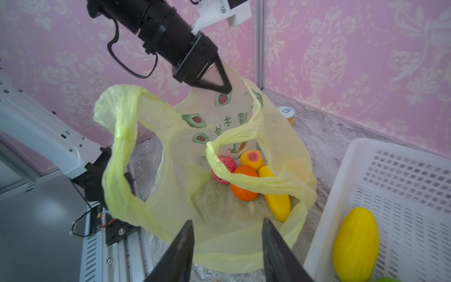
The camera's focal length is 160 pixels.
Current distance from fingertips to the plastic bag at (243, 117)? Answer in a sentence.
I estimate 25.5 centimeters.
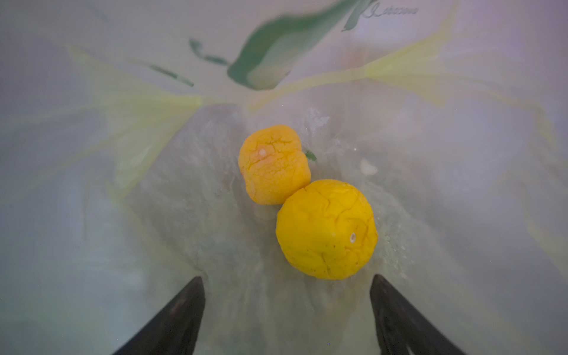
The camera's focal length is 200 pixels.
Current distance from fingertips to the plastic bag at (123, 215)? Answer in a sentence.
I estimate 17.1 centimeters.
